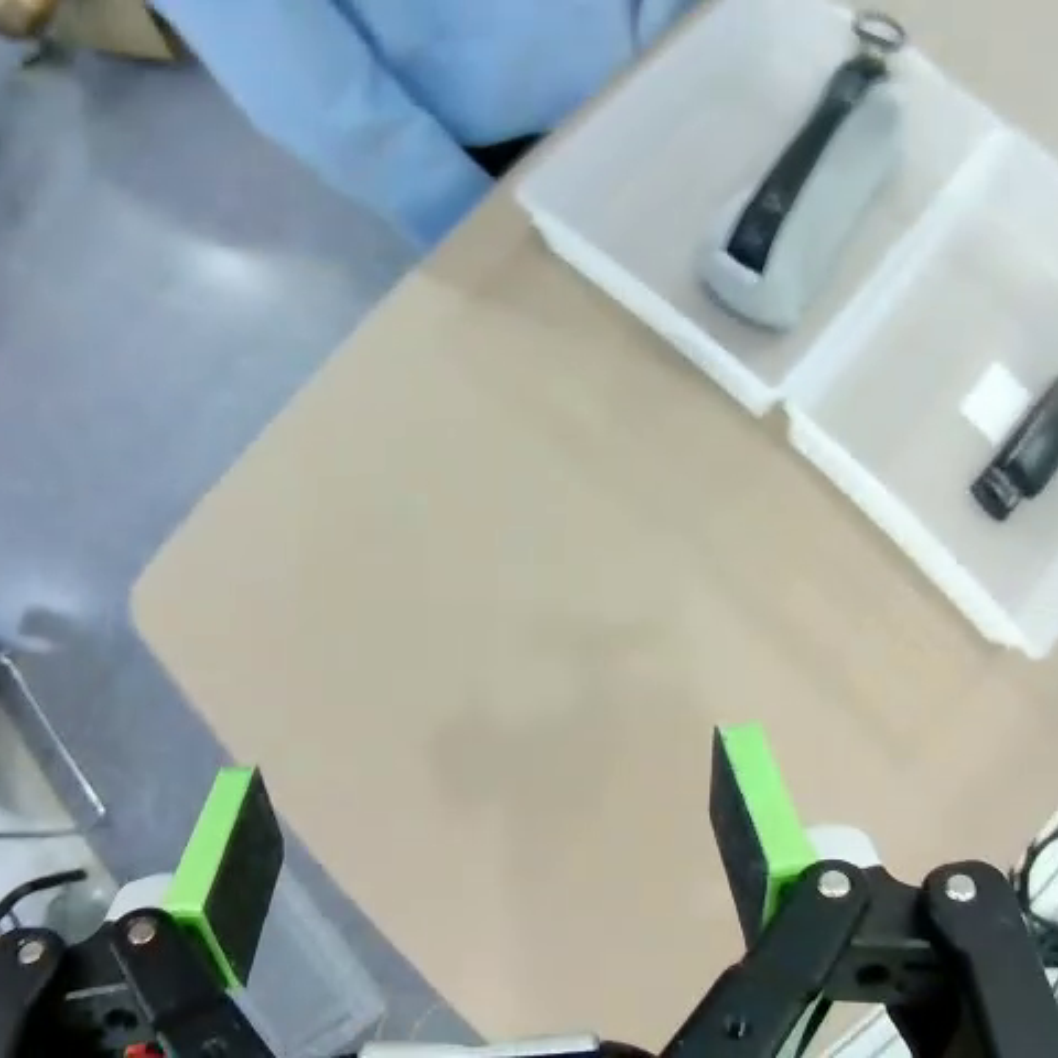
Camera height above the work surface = 513mm.
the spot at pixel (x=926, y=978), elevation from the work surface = 405mm.
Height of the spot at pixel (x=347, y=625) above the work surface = 0mm.
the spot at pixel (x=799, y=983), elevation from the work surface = 418mm.
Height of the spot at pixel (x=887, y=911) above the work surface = 400mm.
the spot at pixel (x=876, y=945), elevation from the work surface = 406mm.
